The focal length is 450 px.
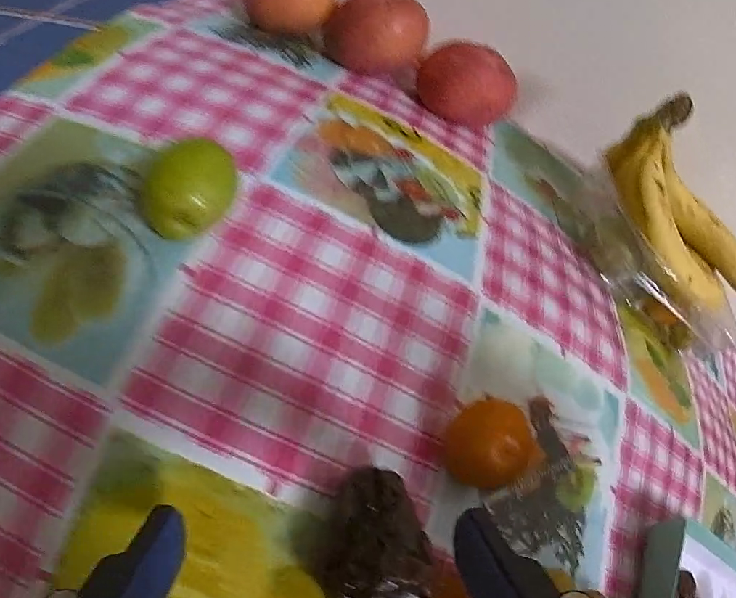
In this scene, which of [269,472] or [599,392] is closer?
[269,472]

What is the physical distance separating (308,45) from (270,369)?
0.944 feet

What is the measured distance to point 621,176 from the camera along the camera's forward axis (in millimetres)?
285

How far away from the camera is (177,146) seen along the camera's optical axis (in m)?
0.157

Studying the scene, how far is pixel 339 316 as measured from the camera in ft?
0.618

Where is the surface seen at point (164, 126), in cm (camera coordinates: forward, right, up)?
(20.4, -10.1, 9.5)

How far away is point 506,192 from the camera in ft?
1.023

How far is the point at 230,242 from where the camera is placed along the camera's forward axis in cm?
18.5

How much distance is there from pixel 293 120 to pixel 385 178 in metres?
0.063

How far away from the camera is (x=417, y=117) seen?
319 mm

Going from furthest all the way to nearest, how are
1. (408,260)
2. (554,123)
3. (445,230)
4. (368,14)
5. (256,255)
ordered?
(554,123) > (368,14) > (445,230) > (408,260) > (256,255)

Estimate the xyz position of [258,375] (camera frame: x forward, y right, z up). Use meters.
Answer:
(0.159, -0.040, -0.028)

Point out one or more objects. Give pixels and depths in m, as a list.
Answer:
- dark wrinkled fruit [377,559]: 0.114 m

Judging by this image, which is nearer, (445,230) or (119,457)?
(119,457)

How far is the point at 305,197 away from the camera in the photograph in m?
0.215

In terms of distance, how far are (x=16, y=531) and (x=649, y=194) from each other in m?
0.377

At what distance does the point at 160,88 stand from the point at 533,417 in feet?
0.890

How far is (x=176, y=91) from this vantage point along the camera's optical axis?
222 mm
